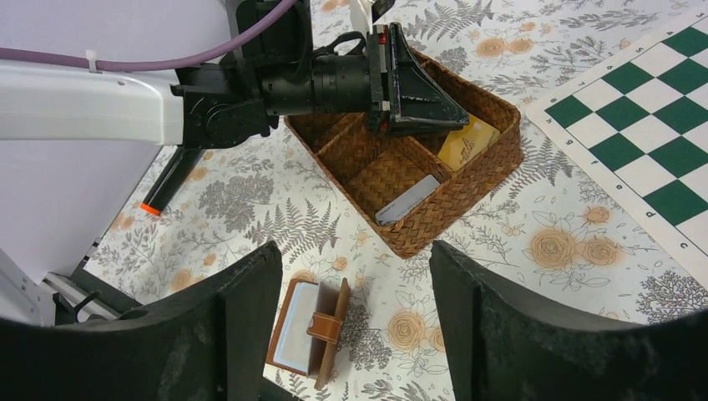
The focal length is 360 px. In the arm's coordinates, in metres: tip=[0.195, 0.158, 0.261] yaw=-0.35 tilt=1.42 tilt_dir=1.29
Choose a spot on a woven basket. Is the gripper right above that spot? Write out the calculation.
Woven basket: pixel (375, 166)
Going straight down, the gripper lands at: (460, 344)
Offset right in the picture: about -0.083 m
Offset up in the picture: about 0.237 m
Picture right, in the arm's axes = (cos(yaw), sin(yaw)) = (cos(-0.35), sin(-0.35)) = (0.939, -0.343)
Picture up, in the arm's axes = (-sin(yaw), cos(yaw)) = (0.343, 0.939)
Move = offset right * picture right + offset up * picture up = -0.083 * (0.939, -0.343) + 0.237 * (0.343, 0.939) = (0.003, 0.251) m
Goal = tip + move = (0.195, 0.158) + (0.003, 0.251) = (0.198, 0.409) m
Length of the move = sqrt(0.003^2 + 0.251^2) = 0.251 m
Lined up (within 0.02 m)? 0.251 >= 0.02, so no
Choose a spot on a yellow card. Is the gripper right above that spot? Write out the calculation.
Yellow card: pixel (467, 141)
Going straight down, the gripper lands at: (460, 344)
Offset right in the picture: about 0.044 m
Offset up in the picture: about 0.215 m
Picture right, in the arm's axes = (cos(yaw), sin(yaw)) = (cos(-0.35), sin(-0.35)) = (0.939, -0.343)
Picture up, in the arm's axes = (-sin(yaw), cos(yaw)) = (0.343, 0.939)
Move = offset right * picture right + offset up * picture up = 0.044 * (0.939, -0.343) + 0.215 * (0.343, 0.939) = (0.115, 0.187) m
Goal = tip + move = (0.195, 0.158) + (0.115, 0.187) = (0.310, 0.345) m
Length of the move = sqrt(0.115^2 + 0.187^2) = 0.220 m
Lined up (within 0.02 m)? 0.220 >= 0.02, so no
